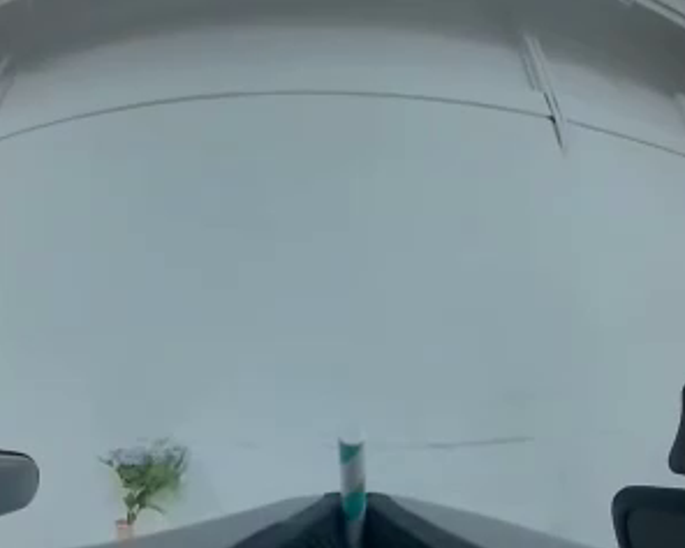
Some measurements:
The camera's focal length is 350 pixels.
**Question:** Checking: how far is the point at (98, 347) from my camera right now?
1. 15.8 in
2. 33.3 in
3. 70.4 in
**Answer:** 2

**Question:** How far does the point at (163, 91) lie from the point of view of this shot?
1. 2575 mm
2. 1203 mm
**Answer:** 2

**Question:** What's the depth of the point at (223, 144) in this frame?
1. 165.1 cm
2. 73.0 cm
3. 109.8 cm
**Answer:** 3

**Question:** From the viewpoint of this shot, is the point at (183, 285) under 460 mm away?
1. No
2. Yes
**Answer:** 1

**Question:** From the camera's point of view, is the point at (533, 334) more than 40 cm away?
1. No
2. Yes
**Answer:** 2

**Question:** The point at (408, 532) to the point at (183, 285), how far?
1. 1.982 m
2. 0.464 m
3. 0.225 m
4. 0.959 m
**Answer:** 4

